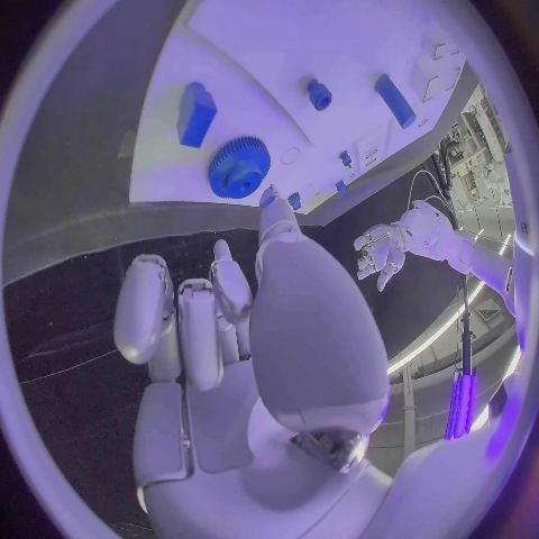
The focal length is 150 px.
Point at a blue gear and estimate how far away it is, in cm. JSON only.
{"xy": [236, 171], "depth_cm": 11.0}
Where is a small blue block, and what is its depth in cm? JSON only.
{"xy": [197, 107], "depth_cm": 4.8}
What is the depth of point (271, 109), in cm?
8.9
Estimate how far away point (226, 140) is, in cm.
10.1
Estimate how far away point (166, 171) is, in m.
0.10
